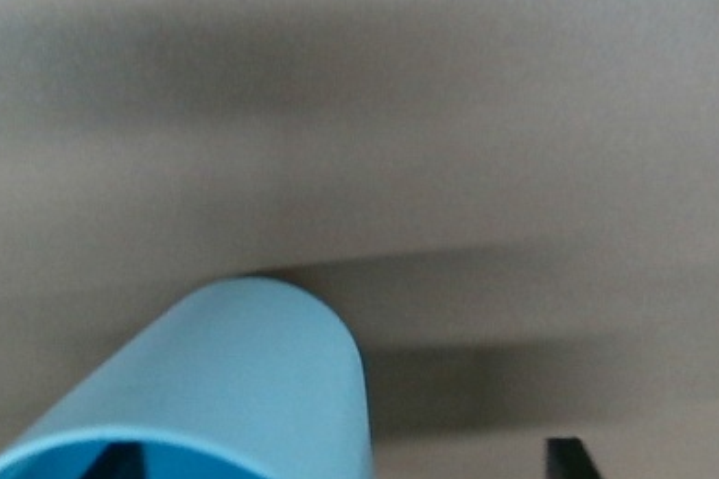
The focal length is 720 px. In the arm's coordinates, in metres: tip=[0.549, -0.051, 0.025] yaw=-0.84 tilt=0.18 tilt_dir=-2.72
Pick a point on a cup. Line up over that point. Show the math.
Cup: pixel (246, 384)
Going straight down, the gripper lands at: (360, 380)
Gap right in the image ≈ -0.015 m
Gap up in the image ≈ 0.031 m
Image right, in the arm's axes = (cos(yaw), sin(yaw)) = (cos(-0.84), sin(-0.84)) = (0.667, -0.745)
Image up, in the arm's axes = (-sin(yaw), cos(yaw)) = (0.745, 0.667)
Move = gap right × image right + gap up × image up = -0.015 × (0.667, -0.745) + 0.031 × (0.745, 0.667) = (0.013, 0.032) m
Goal = tip + move = (0.549, -0.051) + (0.013, 0.032) = (0.562, -0.019) m
Length of the move = √(0.013² + 0.032²) = 0.035 m
Lined up before moving (within 0.02 m)? 0.035 ≥ 0.02, so no
